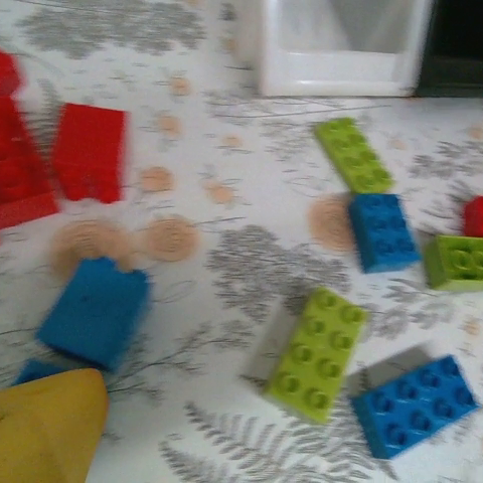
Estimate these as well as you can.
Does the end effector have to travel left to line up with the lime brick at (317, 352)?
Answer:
No.
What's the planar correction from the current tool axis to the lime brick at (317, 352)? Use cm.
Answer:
1.1 right, 6.5 down
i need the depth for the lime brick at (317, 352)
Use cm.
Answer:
19.8
